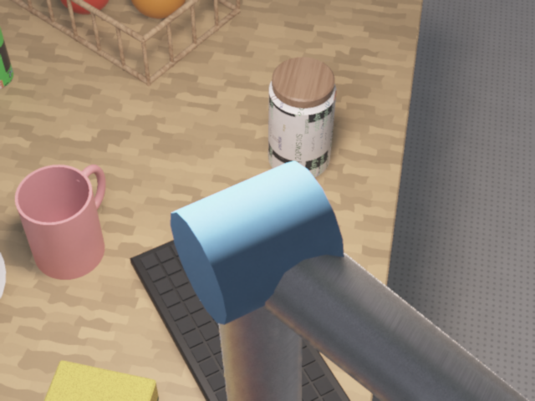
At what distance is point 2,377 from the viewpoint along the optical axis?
3.225 ft

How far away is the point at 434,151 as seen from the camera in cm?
200.4

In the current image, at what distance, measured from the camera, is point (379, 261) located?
107.7 centimetres

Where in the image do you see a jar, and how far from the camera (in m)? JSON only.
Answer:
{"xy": [301, 114], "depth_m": 1.049}

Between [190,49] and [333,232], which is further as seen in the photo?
[190,49]

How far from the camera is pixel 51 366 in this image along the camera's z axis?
39.03 inches

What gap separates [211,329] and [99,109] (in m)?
0.38

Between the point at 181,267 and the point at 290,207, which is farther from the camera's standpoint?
the point at 181,267

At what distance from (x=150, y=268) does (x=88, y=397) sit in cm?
18.0

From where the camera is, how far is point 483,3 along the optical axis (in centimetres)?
230.2

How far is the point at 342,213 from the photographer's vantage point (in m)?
1.12

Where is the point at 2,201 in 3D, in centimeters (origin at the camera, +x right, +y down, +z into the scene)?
(-32.2, 0.2, 112.6)

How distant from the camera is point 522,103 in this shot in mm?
2095

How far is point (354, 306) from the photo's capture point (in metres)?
0.46

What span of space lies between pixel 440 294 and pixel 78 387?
998mm

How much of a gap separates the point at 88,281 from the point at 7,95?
12.78 inches

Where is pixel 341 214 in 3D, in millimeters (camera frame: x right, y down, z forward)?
(89, 17, 1119)

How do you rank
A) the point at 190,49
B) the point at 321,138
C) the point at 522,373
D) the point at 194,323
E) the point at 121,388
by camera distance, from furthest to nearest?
the point at 522,373, the point at 190,49, the point at 321,138, the point at 194,323, the point at 121,388
